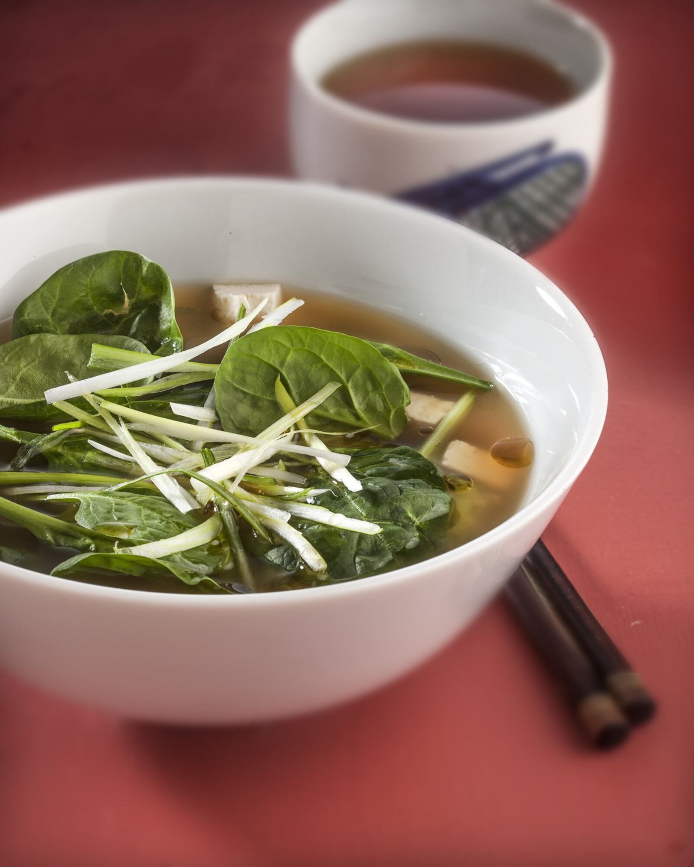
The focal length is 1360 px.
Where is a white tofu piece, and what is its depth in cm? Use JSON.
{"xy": [475, 464], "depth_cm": 33.4}
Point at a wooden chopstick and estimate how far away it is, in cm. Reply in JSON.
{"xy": [566, 661], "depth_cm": 31.8}
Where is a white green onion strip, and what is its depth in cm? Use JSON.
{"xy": [210, 433], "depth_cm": 31.9}
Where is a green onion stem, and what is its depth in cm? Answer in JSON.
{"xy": [446, 424], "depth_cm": 34.5}
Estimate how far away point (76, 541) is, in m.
0.292
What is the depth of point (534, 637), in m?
0.327
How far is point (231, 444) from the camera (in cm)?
32.0
